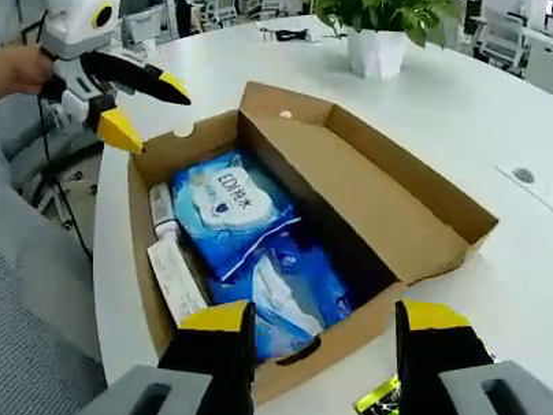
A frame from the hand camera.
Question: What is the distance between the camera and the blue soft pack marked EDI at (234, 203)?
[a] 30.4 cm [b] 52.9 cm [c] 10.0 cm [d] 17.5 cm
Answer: [a] 30.4 cm

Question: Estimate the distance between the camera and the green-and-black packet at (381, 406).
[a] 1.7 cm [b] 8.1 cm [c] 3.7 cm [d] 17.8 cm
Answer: [d] 17.8 cm

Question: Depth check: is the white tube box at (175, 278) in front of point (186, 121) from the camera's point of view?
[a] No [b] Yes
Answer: [b] Yes

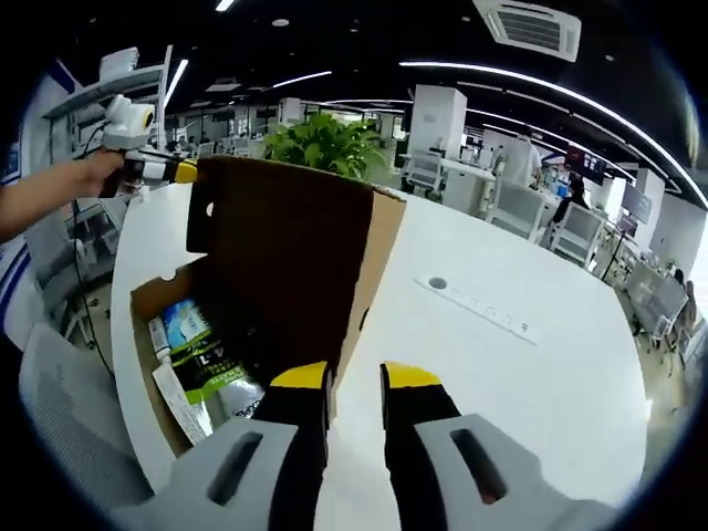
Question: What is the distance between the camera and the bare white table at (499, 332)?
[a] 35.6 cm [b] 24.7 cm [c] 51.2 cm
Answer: [a] 35.6 cm

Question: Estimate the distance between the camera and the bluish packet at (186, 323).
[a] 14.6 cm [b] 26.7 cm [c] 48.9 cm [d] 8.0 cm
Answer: [b] 26.7 cm

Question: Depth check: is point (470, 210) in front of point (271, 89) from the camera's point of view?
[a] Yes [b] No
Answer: [a] Yes

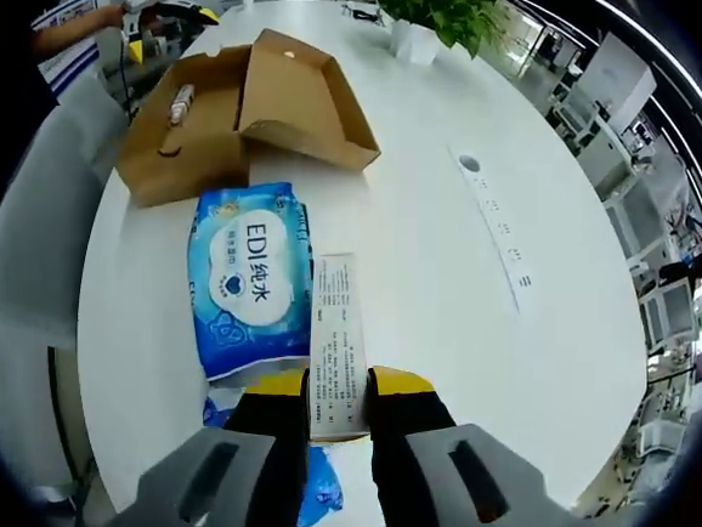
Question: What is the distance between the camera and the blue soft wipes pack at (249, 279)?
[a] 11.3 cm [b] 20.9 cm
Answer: [b] 20.9 cm

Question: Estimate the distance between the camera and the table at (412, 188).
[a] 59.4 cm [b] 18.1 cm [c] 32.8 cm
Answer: [c] 32.8 cm

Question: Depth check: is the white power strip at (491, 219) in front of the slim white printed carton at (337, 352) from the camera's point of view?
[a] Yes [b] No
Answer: [b] No

